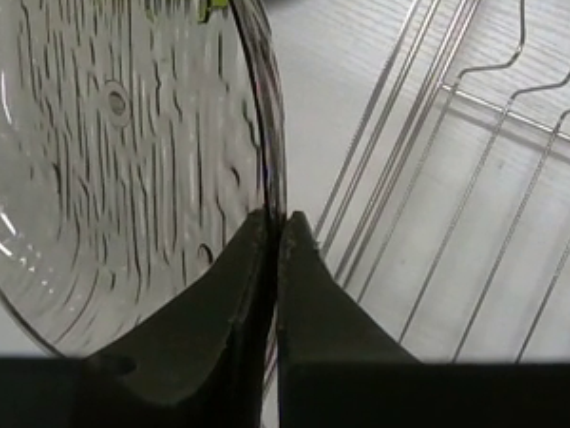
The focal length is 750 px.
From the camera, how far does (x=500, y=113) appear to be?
0.428 m

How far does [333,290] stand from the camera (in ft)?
0.335

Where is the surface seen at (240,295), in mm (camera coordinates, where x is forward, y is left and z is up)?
(100, 6, -11)

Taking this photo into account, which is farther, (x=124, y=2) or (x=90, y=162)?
(x=90, y=162)

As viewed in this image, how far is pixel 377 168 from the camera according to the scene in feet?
1.464

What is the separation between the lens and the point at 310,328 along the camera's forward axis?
0.291 feet

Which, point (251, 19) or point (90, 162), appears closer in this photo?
point (251, 19)

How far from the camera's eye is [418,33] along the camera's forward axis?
0.437 meters

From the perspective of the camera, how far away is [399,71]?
44.4 cm

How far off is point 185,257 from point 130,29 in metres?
0.057

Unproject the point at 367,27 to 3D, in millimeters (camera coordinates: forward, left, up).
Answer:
(448, -51, 114)

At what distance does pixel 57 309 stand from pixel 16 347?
0.320 metres

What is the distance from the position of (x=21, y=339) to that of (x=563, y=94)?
0.374m

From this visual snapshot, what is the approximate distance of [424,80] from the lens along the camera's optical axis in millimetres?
439

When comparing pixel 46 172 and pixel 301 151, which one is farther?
pixel 301 151

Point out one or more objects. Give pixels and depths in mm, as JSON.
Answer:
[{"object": "plate", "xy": [84, 59], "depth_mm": 188}]

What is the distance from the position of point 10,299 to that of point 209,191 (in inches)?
3.07

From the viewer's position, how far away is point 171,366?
2.99 inches
